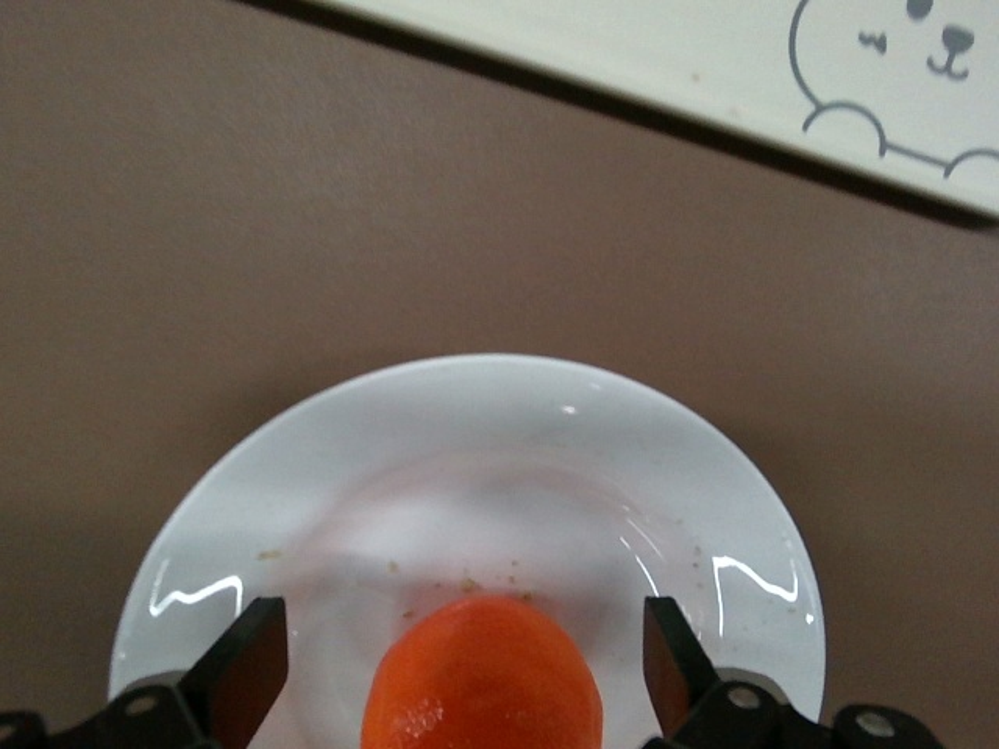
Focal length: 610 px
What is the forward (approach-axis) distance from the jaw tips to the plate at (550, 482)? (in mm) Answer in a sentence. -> Ignoring sideways offset, the plate at (550, 482) is ahead of the fingertips along the gripper's pointing direction by 46 mm.
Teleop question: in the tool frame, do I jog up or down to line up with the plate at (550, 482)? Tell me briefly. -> You'd move up.
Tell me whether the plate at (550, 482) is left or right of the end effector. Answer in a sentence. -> The lateral correction needed for the plate at (550, 482) is to the right.
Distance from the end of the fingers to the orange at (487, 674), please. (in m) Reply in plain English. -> Straight-line range from the fingertips to the orange at (487, 674): 0.017 m.
